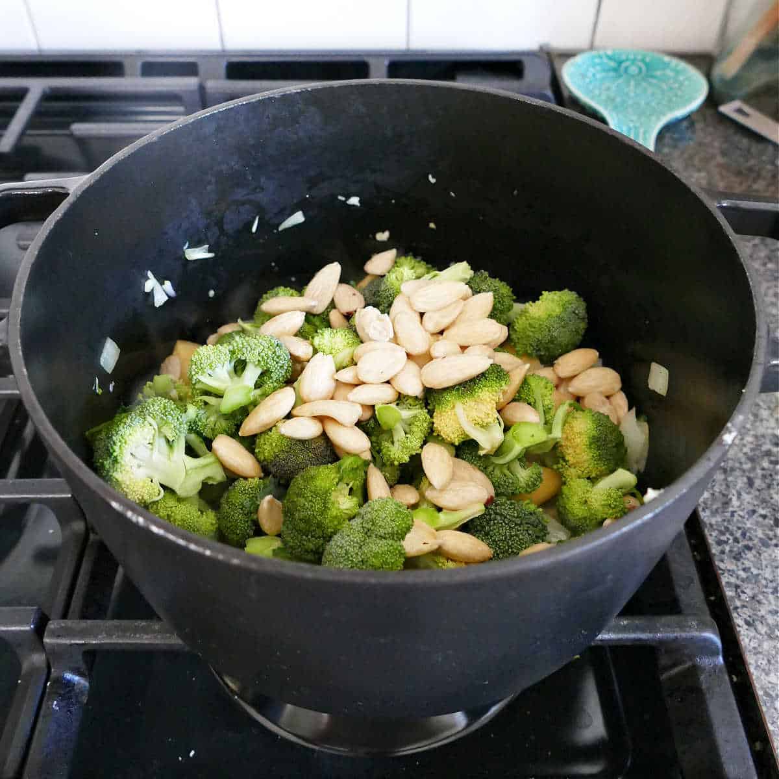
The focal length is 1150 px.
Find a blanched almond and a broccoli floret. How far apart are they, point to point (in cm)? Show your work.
Blanched almond: at (330, 410), depth ≈ 45.7 cm
Broccoli floret: at (151, 453), depth ≈ 44.5 cm
Offset across the image ≈ 7.1 cm
Depth offset = 45.7 − 44.5 = 1.2 cm
Distance = √(offset across the image² + depth offset²) = √(7.1² + 1.2²) = 7.2 cm
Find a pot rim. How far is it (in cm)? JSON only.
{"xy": [373, 575], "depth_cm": 32.5}
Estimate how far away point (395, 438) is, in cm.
45.8
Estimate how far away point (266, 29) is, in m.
0.62
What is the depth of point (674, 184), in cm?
43.8
